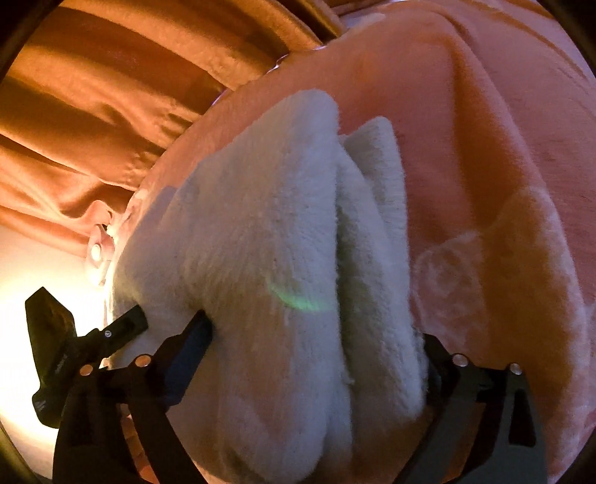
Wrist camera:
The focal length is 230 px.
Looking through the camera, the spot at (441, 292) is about 101 millimetres away.
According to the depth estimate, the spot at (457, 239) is 104 millimetres from the camera.
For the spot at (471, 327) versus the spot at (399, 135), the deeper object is the spot at (399, 135).
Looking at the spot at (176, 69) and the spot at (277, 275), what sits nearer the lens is the spot at (277, 275).
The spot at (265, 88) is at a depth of 288 millimetres.
